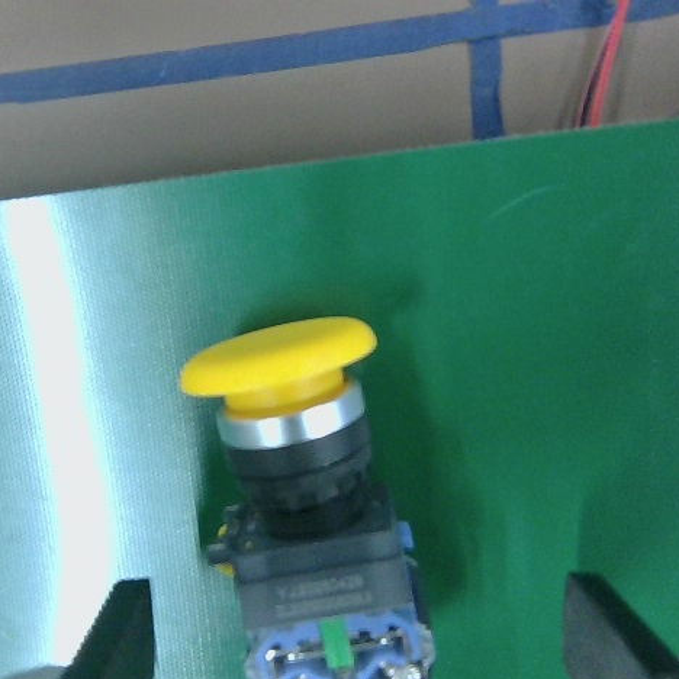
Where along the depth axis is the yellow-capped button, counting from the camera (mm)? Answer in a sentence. The yellow-capped button appears at a camera distance of 130 millimetres.
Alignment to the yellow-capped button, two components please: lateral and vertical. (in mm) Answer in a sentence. In the wrist camera view, aligning the jaws with the yellow-capped button takes a move of 16 millimetres left and 57 millimetres up.
